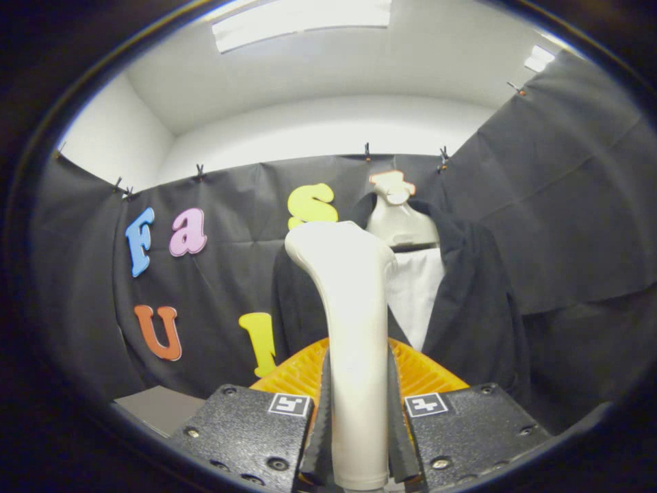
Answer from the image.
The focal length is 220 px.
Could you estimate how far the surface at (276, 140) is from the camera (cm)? The surface at (276, 140) sits 112 cm from the camera.
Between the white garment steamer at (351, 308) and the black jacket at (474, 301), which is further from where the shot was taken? As for the black jacket at (474, 301) and the white garment steamer at (351, 308), the farther away is the black jacket.
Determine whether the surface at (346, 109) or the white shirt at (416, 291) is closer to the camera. For the surface at (346, 109) versus the white shirt at (416, 291), closer to the camera is the white shirt at (416, 291).
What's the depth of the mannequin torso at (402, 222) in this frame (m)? From where the picture was taken, the mannequin torso at (402, 222) is about 0.34 m away.
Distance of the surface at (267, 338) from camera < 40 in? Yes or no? Yes.
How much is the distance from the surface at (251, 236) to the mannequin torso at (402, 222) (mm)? The straight-line distance between the surface at (251, 236) and the mannequin torso at (402, 222) is 599 mm.
